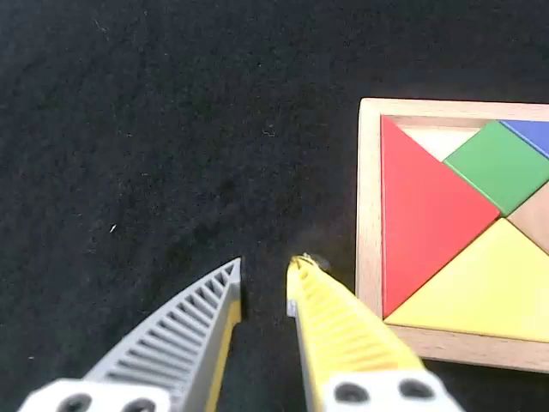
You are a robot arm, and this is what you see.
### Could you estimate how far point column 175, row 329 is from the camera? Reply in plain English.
Roughly 9.3 cm.

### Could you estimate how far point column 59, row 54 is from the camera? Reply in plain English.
Roughly 23.6 cm.

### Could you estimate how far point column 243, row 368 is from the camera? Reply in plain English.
Roughly 15.2 cm.

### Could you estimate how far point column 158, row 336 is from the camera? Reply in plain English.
Roughly 9.1 cm.

